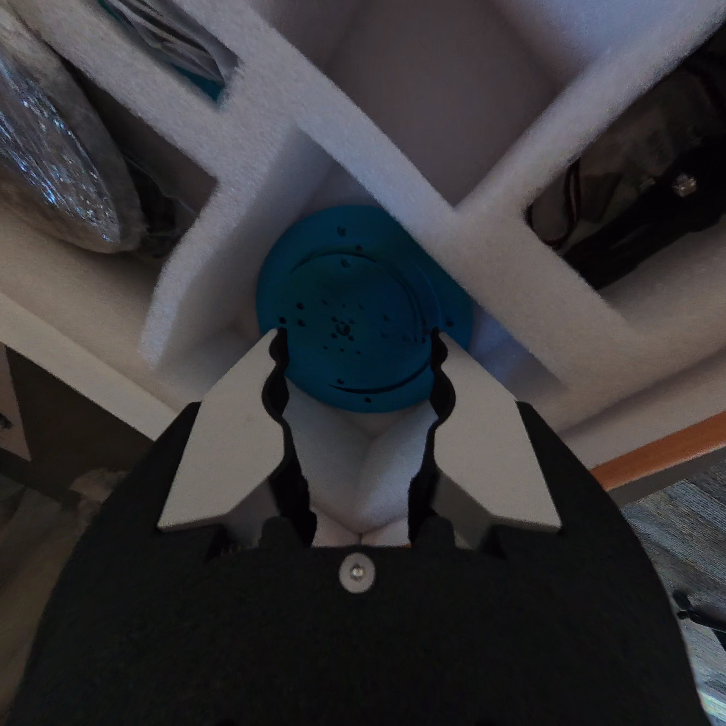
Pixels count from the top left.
From the lens, the blue disc at [361, 310] is about 16.5 cm away.
Along the camera's viewing axis, pixel [500, 496] is 6.5 cm out.
The difference in camera distance, pixel [14, 565] minus pixel [461, 8], is 22.4 cm.
As far as I can tell, pixel [365, 24] is 11.3 cm from the camera.
From the viewpoint of this photo, pixel [217, 515] is 6.2 cm away.
Ranking pixel [304, 427] and pixel [473, 487] by depth, the farther comes out as pixel [304, 427].
The blue disc at [361, 310] and pixel [461, 8] sit about 11.7 cm from each other.
